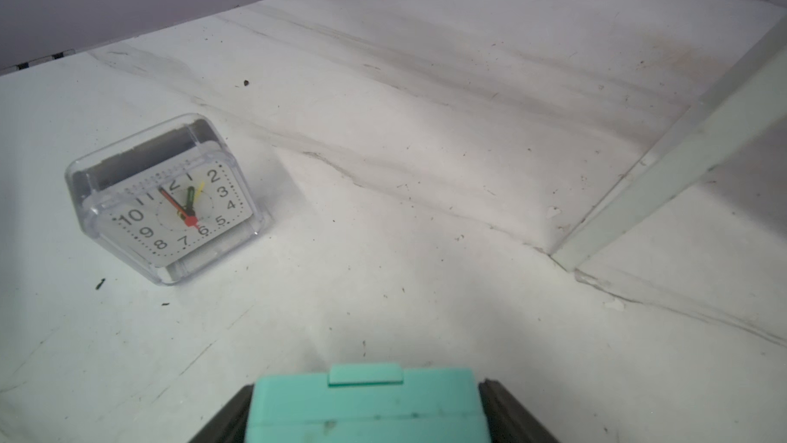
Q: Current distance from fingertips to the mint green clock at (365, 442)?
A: 2.9 cm
